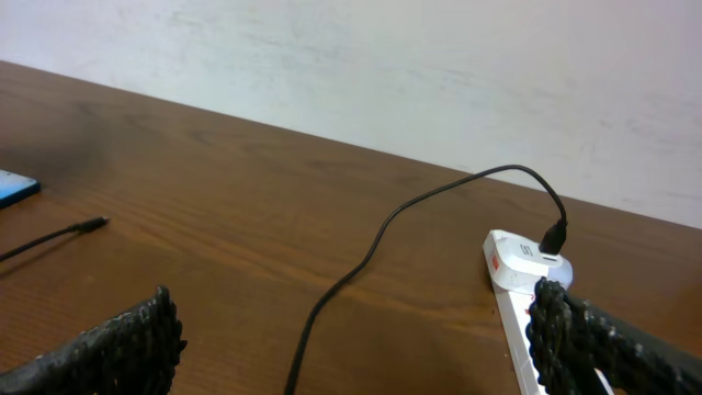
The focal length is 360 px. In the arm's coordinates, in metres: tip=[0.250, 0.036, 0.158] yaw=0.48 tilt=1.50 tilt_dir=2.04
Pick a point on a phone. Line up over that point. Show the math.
Phone: at (20, 187)
Going straight down, the gripper lands: below the image
Error right in the image ~ -0.319 m
Error up in the image ~ 0.253 m
Image right, in the arm's axes = (cos(yaw), sin(yaw)) = (cos(0.48), sin(0.48)) = (0.887, 0.462)
Image up, in the arm's axes = (-sin(yaw), cos(yaw)) = (-0.462, 0.887)
Move = error right * image right + error up * image up = -0.319 * (0.887, 0.462) + 0.253 * (-0.462, 0.887) = (-0.400, 0.077) m
Target = tip + move = (0.250, 0.036) + (-0.400, 0.077) = (-0.150, 0.113) m
Distance to move = sqrt((-0.400)**2 + 0.077**2) = 0.407 m
Lined up to begin with (within 0.02 m)? 0.407 >= 0.02, so no
